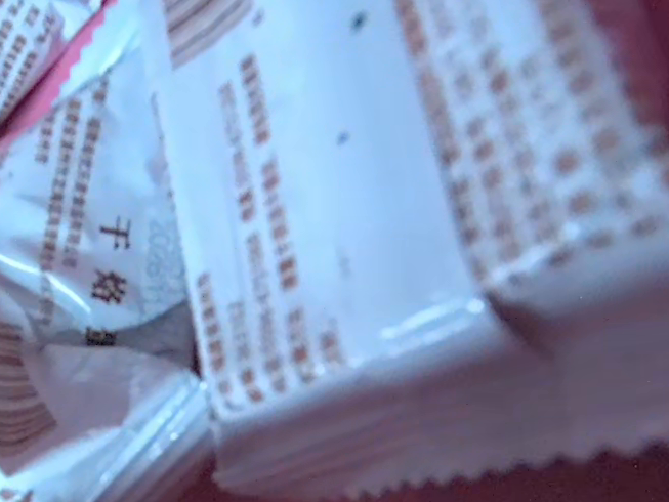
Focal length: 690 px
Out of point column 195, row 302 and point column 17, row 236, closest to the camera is point column 195, row 302.
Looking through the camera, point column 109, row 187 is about 3.8 in away.
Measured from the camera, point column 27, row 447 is 3.2 in away.
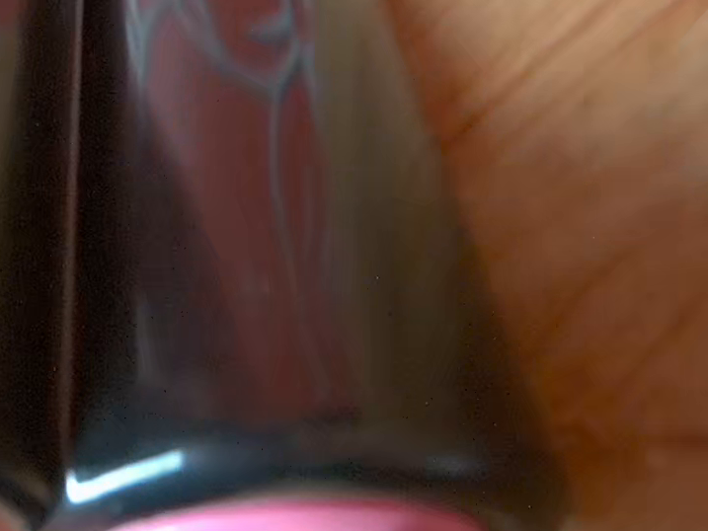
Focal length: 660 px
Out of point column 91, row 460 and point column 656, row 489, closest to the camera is point column 91, row 460.
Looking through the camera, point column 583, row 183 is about 4.0 in away.
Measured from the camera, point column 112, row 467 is 2.2 in away.
